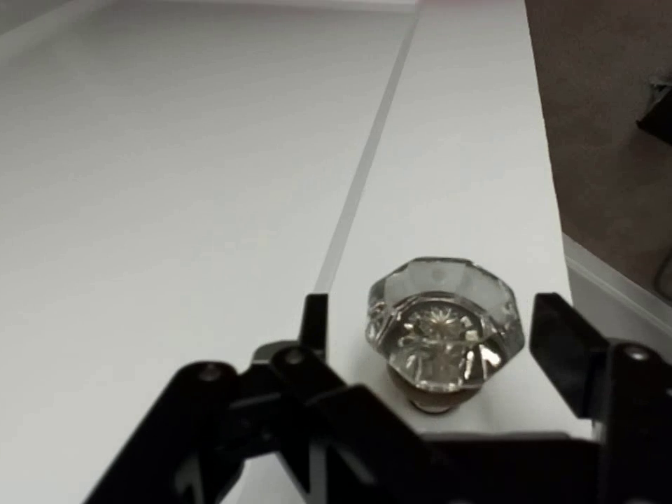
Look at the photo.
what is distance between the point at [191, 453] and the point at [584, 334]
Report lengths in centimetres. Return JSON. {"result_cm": 10.1}
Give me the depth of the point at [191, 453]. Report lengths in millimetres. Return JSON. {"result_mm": 90}
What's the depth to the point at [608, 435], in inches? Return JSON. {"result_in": 3.4}
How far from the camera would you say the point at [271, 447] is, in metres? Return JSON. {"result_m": 0.118}
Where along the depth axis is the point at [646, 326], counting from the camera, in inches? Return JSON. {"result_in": 48.6}
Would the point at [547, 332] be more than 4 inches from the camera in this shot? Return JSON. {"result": true}
